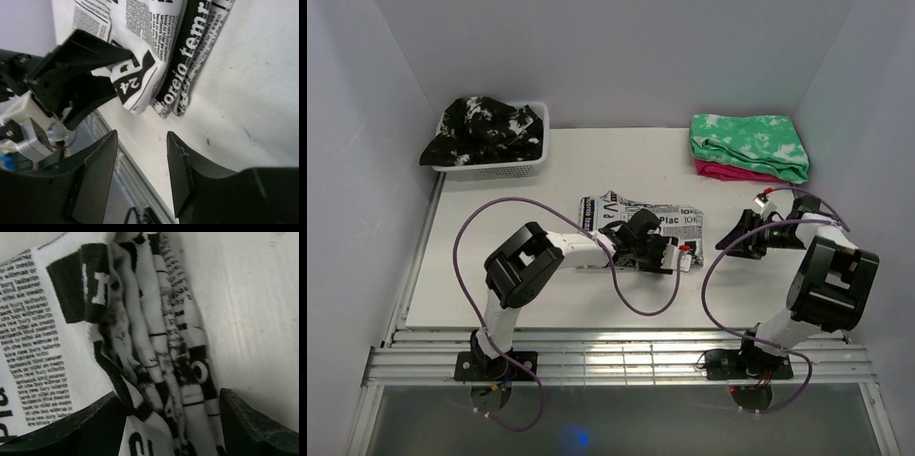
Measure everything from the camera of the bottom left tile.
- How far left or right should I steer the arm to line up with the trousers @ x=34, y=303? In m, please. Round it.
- Left by 0.08 metres
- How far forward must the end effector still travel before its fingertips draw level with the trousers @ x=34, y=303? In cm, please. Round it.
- Roughly 4 centimetres
